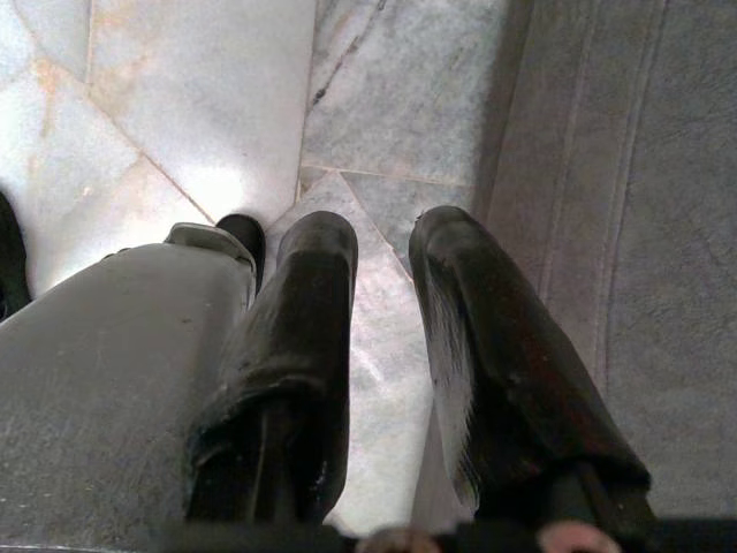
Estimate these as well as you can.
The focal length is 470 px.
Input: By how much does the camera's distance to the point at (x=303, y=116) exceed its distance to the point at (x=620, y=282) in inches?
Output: Depth difference is 12.9 inches.
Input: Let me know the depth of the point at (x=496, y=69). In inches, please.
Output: About 25.0 inches.
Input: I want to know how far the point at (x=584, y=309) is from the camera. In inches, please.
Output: Its depth is about 11.5 inches.
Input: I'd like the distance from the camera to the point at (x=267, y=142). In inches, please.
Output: Around 23.6 inches.
